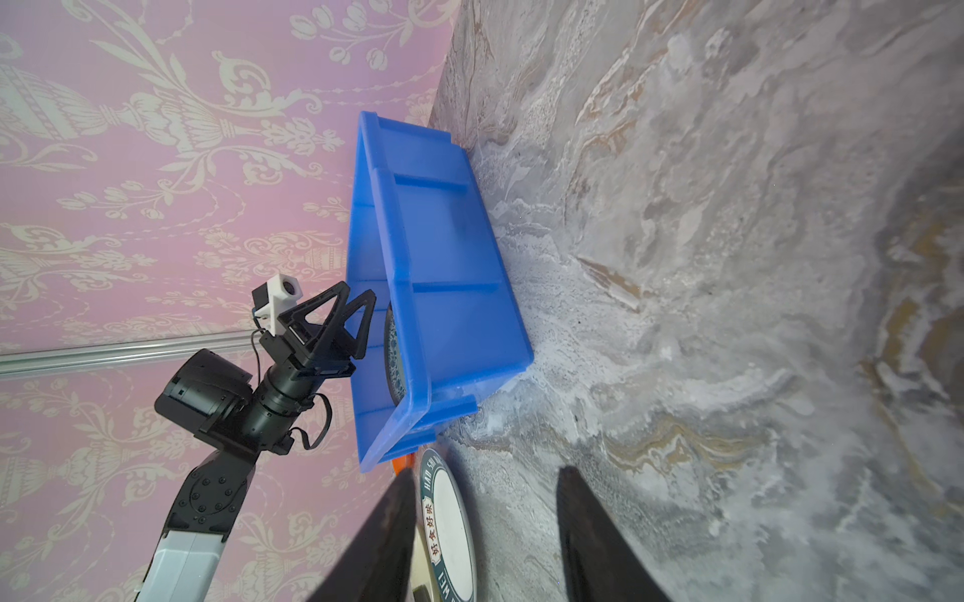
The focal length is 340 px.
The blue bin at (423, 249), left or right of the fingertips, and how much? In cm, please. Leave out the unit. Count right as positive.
-4.2
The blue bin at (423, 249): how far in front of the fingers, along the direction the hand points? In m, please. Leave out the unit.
0.174
